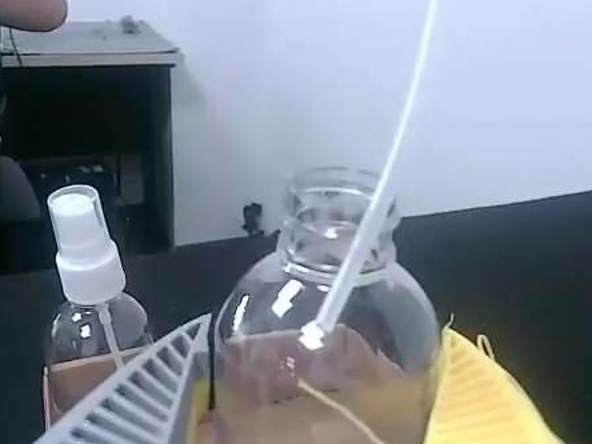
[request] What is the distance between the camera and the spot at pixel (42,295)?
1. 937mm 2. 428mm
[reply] 2
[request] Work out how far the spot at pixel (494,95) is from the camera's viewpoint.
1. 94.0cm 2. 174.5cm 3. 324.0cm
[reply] 1
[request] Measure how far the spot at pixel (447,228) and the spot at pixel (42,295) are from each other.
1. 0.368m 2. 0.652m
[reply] 1
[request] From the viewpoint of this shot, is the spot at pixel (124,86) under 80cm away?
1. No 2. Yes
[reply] 1
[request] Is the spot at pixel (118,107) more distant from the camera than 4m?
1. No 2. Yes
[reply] 1
